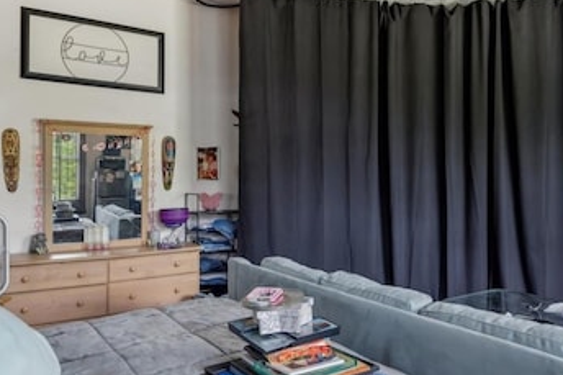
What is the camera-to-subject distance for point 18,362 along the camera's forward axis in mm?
1292

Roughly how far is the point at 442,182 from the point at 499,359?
263cm

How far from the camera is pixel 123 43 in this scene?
12.0 feet

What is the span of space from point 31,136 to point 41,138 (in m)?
0.06

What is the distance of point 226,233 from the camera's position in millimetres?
3825

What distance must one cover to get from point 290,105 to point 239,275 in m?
1.48

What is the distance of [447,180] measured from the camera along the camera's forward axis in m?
3.89

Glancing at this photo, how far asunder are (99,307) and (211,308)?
52.2 inches

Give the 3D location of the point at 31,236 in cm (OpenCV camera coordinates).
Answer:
(-164, 32, 335)

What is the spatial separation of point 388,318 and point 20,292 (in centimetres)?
226

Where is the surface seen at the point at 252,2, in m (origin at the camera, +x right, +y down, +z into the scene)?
(-0.20, -1.32, 3.51)

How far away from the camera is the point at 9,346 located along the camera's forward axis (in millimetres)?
1302

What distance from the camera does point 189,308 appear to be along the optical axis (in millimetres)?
2225

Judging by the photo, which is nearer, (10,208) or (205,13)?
(10,208)

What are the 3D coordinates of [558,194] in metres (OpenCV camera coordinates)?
(2.14, 0.05, 3.77)

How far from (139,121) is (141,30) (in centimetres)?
69

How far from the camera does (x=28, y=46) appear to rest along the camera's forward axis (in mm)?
3334

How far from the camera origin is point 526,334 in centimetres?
150

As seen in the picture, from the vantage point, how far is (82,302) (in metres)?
3.17

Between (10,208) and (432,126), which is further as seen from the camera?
(432,126)
